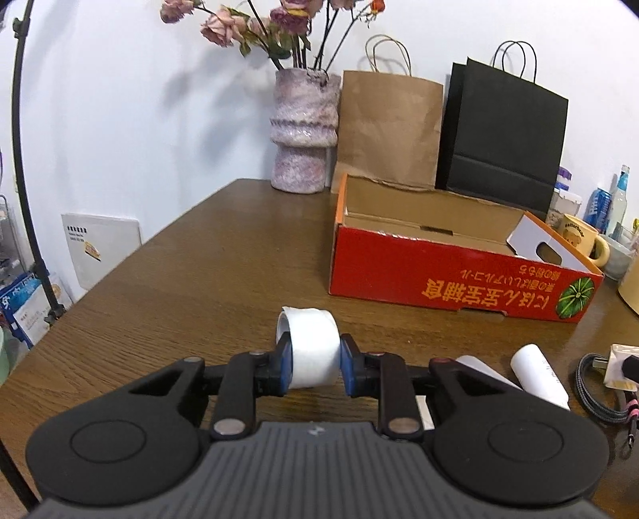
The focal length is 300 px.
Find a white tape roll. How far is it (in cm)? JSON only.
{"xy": [311, 327], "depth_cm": 13.8}
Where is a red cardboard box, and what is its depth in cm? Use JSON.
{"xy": [431, 249], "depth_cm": 23.8}
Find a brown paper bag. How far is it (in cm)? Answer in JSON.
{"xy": [389, 114], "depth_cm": 51.1}
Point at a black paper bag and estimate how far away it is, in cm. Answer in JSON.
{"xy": [504, 125], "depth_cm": 43.7}
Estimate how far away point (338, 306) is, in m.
0.27
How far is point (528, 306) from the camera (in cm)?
25.8
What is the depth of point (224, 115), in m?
0.60
